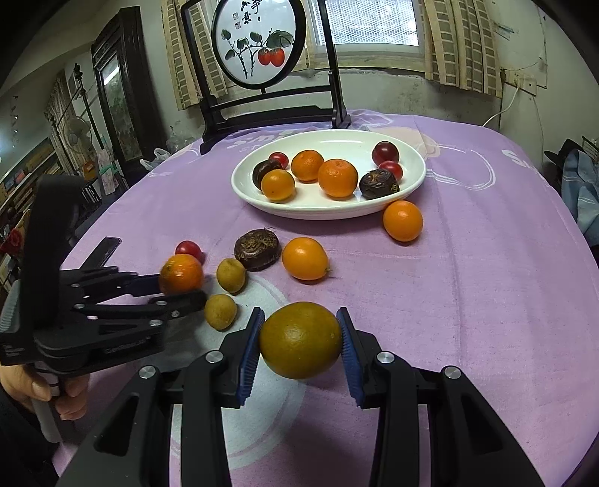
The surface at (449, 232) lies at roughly 197 millimetres from the camera.
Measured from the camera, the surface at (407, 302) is 161 millimetres away.
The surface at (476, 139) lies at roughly 331 millimetres from the camera.
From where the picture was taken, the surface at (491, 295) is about 141 millimetres away.
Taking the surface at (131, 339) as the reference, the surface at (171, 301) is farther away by 56 millimetres.
